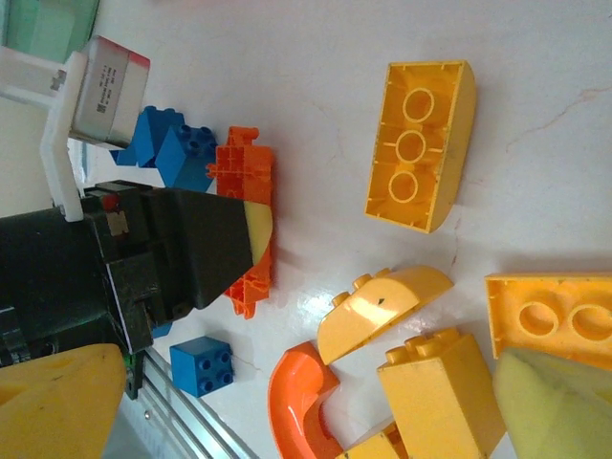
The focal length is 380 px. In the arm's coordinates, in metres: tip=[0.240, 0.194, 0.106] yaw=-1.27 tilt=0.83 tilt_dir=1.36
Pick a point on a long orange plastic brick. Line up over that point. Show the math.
Long orange plastic brick: at (241, 171)
Where the gripper would land: (447, 298)
Error right in the picture: about -0.126 m
Error up in the picture: about 0.056 m
Picture right, in the arm's axes = (cos(yaw), sin(yaw)) = (cos(-1.27), sin(-1.27)) = (0.296, -0.955)
Picture up, in the arm's axes = (-sin(yaw), cos(yaw)) = (0.955, 0.296)
Move = error right * picture right + error up * picture up = -0.126 * (0.296, -0.955) + 0.056 * (0.955, 0.296) = (0.016, 0.137) m
New position = tip + move = (0.240, 0.194) + (0.016, 0.137) = (0.256, 0.331) m
Length of the move = sqrt(0.016^2 + 0.137^2) = 0.138 m
Lined up before moving (within 0.02 m)? 0.138 >= 0.02, so no
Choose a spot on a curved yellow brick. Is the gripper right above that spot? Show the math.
Curved yellow brick: at (387, 296)
Where the gripper would land: (447, 298)
Error right in the picture: about -0.016 m
Error up in the picture: about 0.002 m
Picture right, in the arm's axes = (cos(yaw), sin(yaw)) = (cos(-1.27), sin(-1.27)) = (0.296, -0.955)
Picture up, in the arm's axes = (-sin(yaw), cos(yaw)) = (0.955, 0.296)
Move = error right * picture right + error up * picture up = -0.016 * (0.296, -0.955) + 0.002 * (0.955, 0.296) = (-0.003, 0.016) m
New position = tip + move = (0.240, 0.194) + (-0.003, 0.016) = (0.237, 0.210) m
Length of the move = sqrt((-0.003)^2 + 0.016^2) = 0.016 m
Lined up (within 0.02 m)? 0.016 < 0.02, so yes
